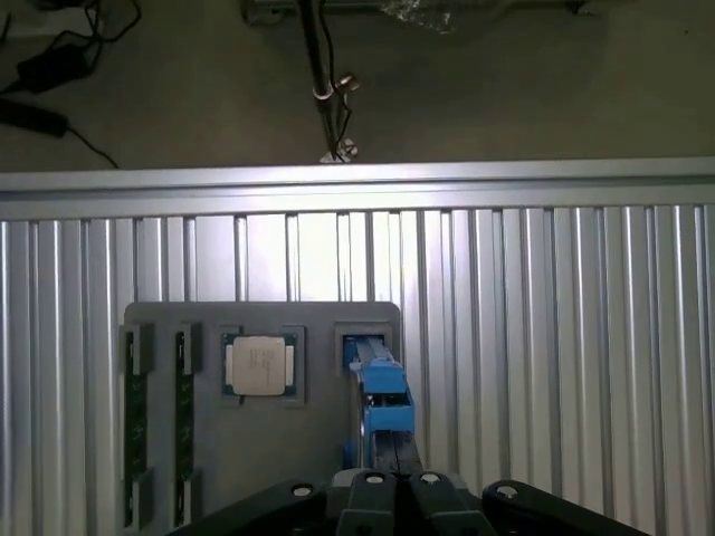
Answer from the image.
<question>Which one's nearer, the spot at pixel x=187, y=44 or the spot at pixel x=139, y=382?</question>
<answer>The spot at pixel x=139, y=382.</answer>
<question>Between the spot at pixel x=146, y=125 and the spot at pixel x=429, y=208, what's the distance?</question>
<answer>109.5 centimetres.</answer>
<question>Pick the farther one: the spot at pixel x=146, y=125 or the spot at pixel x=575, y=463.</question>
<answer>The spot at pixel x=146, y=125.</answer>
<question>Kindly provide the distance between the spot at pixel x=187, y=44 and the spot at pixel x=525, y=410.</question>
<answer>126.7 centimetres.</answer>
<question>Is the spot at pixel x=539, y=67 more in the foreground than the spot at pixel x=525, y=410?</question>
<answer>No.</answer>
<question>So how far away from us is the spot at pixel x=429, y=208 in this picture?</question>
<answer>33.7 centimetres.</answer>
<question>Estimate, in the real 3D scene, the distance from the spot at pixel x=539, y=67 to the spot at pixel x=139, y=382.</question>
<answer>124.7 centimetres.</answer>
